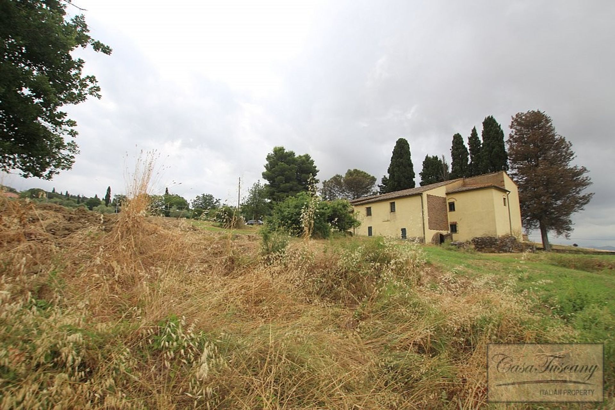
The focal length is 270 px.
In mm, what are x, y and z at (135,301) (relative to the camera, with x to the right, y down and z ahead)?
(-1578, 890, 2512)

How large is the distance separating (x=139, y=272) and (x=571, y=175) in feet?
107

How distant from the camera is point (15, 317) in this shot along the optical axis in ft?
5.81

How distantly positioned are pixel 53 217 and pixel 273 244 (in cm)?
321

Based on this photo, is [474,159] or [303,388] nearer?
[303,388]

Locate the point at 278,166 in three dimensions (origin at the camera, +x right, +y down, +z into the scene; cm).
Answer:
(-367, -482, 3466)

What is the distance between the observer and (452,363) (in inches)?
111

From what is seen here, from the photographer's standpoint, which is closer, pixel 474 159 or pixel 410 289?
pixel 410 289

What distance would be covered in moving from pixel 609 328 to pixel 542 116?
30543 millimetres

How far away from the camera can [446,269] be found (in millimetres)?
6227

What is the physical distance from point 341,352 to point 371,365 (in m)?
0.28

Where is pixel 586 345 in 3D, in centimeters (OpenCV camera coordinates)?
(300, 150, 294)

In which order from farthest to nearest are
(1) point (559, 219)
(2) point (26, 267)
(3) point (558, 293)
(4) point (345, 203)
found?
(1) point (559, 219) → (4) point (345, 203) → (3) point (558, 293) → (2) point (26, 267)

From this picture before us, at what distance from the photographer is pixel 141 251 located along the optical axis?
11.8ft

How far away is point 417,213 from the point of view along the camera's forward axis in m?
21.0

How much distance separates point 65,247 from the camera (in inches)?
129

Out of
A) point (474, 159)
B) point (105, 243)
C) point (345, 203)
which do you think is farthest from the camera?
point (474, 159)

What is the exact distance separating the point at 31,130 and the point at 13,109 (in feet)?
2.00

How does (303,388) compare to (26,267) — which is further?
(26,267)

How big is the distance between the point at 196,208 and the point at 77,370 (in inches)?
192

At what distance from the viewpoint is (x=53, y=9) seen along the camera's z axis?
831 centimetres

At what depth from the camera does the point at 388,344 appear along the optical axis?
2.91m

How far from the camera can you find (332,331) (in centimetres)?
301
